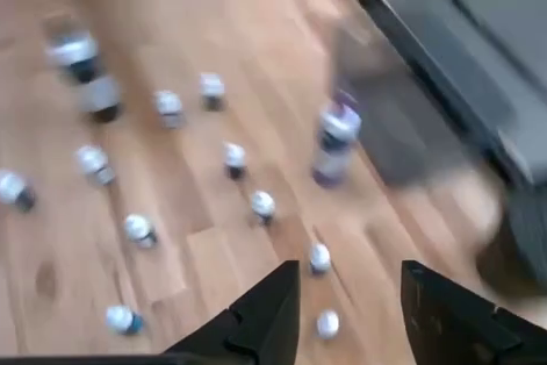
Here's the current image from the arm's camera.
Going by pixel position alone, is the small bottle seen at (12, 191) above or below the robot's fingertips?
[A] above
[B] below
[A] above
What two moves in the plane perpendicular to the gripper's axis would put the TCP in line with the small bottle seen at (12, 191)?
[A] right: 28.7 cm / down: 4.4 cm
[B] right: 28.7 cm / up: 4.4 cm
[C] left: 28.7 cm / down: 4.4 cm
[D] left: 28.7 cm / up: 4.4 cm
[C] left: 28.7 cm / down: 4.4 cm
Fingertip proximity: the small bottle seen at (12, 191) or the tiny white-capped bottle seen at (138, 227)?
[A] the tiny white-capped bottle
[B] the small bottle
[A] the tiny white-capped bottle
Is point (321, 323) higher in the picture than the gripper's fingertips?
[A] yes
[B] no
[B] no
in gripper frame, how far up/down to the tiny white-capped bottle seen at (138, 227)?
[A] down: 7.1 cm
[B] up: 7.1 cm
[A] down: 7.1 cm
